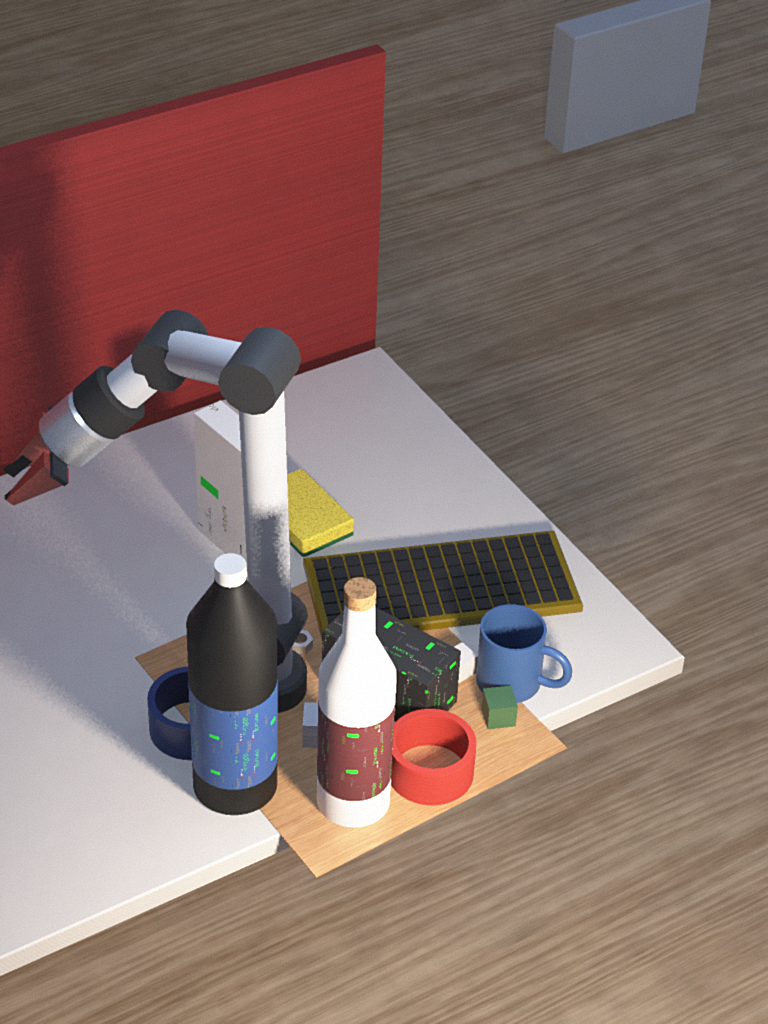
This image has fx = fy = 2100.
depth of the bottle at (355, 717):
2.0 m
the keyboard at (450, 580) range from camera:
2.4 m
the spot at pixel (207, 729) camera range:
2.1 m
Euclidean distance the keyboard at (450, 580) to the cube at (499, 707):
0.2 m
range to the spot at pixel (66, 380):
2.6 m
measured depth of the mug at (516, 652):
2.2 m
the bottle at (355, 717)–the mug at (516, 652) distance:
0.3 m
